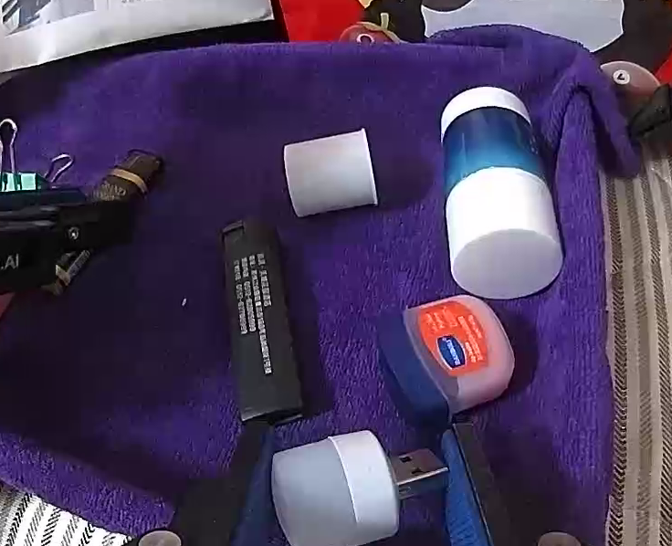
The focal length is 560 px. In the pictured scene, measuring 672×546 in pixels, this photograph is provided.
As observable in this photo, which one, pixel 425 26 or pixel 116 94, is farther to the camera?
pixel 116 94

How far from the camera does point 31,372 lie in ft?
0.646

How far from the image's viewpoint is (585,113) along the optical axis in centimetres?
18.6

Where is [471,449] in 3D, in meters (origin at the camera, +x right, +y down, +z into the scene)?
(0.026, 0.034, 0.102)

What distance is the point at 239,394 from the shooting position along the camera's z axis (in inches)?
6.54

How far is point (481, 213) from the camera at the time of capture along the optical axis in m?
0.164

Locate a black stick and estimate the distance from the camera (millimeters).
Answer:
(262, 333), 176 millimeters

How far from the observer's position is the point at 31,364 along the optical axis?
0.200 m

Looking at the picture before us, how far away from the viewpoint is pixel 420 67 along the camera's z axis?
0.228 meters

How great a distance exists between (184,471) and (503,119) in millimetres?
160

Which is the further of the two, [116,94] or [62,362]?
[116,94]

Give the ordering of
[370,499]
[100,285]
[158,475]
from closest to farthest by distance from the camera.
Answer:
[370,499], [158,475], [100,285]

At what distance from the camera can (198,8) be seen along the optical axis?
255 millimetres

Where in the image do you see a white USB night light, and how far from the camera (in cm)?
(349, 488), 10.3 cm

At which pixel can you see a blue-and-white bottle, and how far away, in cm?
[499,205], 16.2 cm

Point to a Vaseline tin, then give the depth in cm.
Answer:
(463, 347), 15.2 cm

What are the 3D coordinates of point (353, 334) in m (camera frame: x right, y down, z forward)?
(0.006, 0.020, 0.183)

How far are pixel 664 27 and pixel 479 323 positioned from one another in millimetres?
161

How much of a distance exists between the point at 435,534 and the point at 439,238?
0.342 feet

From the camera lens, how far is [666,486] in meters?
0.137

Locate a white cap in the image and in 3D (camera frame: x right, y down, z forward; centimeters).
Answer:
[330, 173], at (-0.2, -3.6, 20.1)

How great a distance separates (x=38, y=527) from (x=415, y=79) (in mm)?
230
